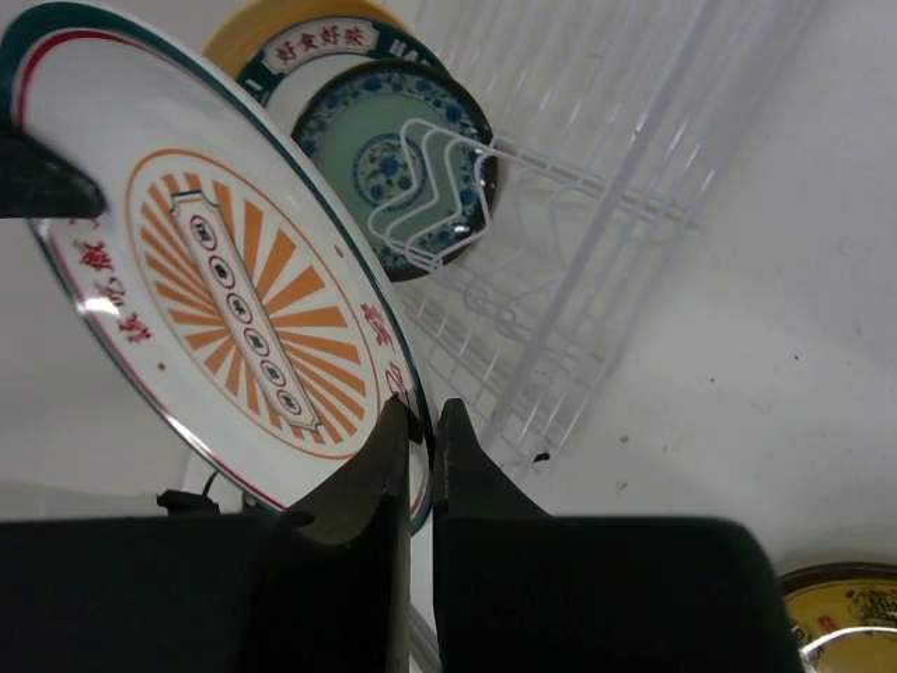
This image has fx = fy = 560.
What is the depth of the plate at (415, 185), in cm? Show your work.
Physical size ≈ 14.4 cm
Opposite edges: (350, 70), (468, 242)
Size in the image = √((468 - 350)² + (242 - 70)²) = 209 px
Depth = focal length × physical size / size in the image = 560 × 14.4 / 209 = 38.6 cm
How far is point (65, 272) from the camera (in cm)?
21.2
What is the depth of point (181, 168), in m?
0.159
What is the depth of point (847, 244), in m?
0.249
